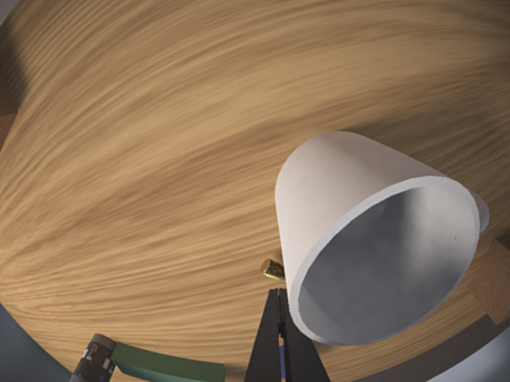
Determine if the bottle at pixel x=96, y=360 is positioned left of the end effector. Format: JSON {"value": true}
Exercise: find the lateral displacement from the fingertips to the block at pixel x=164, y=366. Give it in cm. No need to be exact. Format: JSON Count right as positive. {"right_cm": -12}
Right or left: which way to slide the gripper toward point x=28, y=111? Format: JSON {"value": "left"}
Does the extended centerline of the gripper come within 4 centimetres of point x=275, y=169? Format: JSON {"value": false}
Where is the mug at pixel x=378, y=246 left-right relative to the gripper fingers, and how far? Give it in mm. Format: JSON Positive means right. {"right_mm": 65}
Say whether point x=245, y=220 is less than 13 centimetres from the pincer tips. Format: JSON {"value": true}
